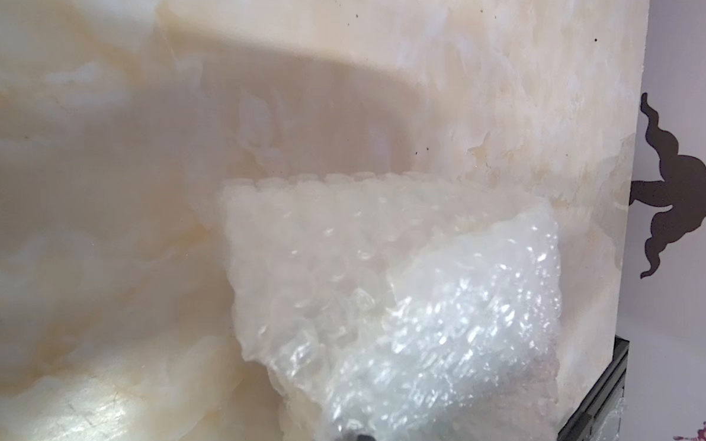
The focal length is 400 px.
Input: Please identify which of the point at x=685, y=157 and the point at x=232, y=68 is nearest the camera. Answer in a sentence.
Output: Depth-wise, of the point at x=685, y=157 and the point at x=232, y=68, the nearer is the point at x=232, y=68.
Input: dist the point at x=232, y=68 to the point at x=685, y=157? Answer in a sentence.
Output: Taking depth into account, the point at x=232, y=68 and the point at x=685, y=157 are 65.3 centimeters apart.
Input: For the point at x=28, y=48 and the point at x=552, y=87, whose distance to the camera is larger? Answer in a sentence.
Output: Between the point at x=28, y=48 and the point at x=552, y=87, the one lying at greater depth is the point at x=552, y=87.
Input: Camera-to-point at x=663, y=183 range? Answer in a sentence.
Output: Seen from the camera, the point at x=663, y=183 lies at a depth of 58.5 centimeters.
